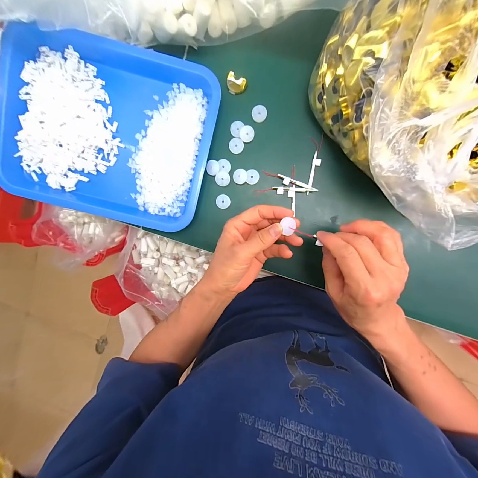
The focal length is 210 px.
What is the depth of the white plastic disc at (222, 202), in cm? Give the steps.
Opposite edges: (223, 194), (223, 209)
True size: about 2.3 cm
Apparent size = 209 - 194 = 15 px
Distance from the camera = focal length * true size / apparent size = 210 * 2.3 / 15 = 32.2 cm
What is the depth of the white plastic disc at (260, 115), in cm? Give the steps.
Opposite edges: (259, 104), (259, 123)
True size: about 2.6 cm
Apparent size = 123 - 104 = 19 px
Distance from the camera = focal length * true size / apparent size = 210 * 2.6 / 19 = 28.7 cm
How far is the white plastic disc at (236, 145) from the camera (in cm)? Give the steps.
Opposite edges: (236, 137), (236, 154)
True size: about 2.4 cm
Apparent size = 154 - 137 = 17 px
Distance from the camera = focal length * true size / apparent size = 210 * 2.4 / 17 = 29.6 cm
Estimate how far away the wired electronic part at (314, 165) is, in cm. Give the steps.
Opposite edges: (314, 139), (308, 195)
True size: about 7.8 cm
Apparent size = sqrt((314 - 308)^2 + (195 - 139)^2) = 56 px
Distance from the camera = focal length * true size / apparent size = 210 * 7.8 / 56 = 29.2 cm
